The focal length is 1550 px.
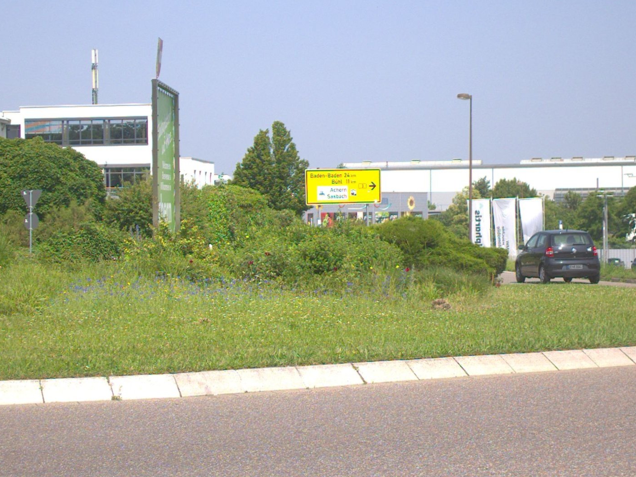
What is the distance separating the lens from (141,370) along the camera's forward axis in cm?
1180

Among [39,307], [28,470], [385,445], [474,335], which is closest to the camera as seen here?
[28,470]

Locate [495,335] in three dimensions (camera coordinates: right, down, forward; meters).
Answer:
(1.70, 0.92, 14.87)

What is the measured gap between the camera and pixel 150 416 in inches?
414

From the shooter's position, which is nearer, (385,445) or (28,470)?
(28,470)

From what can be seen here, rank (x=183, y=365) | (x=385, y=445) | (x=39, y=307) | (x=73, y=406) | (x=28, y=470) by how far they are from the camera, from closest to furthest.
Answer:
(x=28, y=470) < (x=385, y=445) < (x=73, y=406) < (x=183, y=365) < (x=39, y=307)

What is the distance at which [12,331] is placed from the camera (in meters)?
14.5

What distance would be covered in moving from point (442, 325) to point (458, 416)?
16.9ft

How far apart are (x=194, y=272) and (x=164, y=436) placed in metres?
9.44

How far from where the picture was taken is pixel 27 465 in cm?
871

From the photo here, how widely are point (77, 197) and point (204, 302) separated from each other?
141 ft

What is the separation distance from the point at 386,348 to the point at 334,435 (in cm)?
356

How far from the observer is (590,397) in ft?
38.6

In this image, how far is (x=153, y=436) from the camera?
970 cm

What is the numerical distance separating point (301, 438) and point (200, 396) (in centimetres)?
212

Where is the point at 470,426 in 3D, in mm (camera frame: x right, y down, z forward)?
(1008, 1232, 10285)

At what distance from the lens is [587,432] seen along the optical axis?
1003 cm

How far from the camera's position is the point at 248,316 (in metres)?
16.4

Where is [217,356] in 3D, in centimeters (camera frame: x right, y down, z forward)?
(-83, 97, 1277)

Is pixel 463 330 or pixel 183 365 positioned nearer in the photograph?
pixel 183 365

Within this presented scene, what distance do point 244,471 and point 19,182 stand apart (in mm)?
51835

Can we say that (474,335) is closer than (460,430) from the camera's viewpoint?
No

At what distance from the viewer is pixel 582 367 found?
44.5 ft
